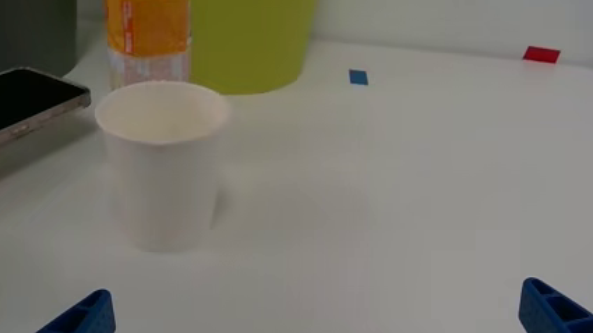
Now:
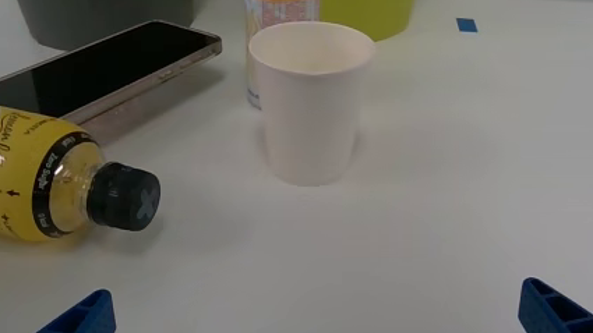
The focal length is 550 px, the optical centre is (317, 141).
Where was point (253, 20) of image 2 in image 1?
[116, 75]
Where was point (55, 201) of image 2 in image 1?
out of view
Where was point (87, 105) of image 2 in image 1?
out of view
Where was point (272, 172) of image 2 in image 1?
[129, 236]
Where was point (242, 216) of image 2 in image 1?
[85, 288]
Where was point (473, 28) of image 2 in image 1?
[364, 80]
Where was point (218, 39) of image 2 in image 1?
[86, 91]
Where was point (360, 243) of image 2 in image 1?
[208, 317]
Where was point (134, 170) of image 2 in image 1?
out of view
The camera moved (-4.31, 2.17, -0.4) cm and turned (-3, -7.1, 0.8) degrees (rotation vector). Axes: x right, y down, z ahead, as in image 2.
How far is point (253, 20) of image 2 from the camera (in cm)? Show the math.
Match in image 1: (116, 75)
Lens distortion: small
With the camera's turn undone = (116, 75) rotated by (3, 7.1, -0.8) degrees = (188, 51)
Parallax in x = 188 - 253 = -65 px
Pixels from centre = 188 - 317 = -129 px
Depth = (focal length * move right - pixels from centre * move ahead) / parallax = (550 * (-4.31) - (-129) * (-0.4)) / (-65) = (-2370.5 - 51.6) / (-65) = -2422.1 / (-65) = 37.3 cm
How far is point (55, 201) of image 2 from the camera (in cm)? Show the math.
Match in image 1: out of view, so can't triangulate
Estimated depth ~ 25.2 cm
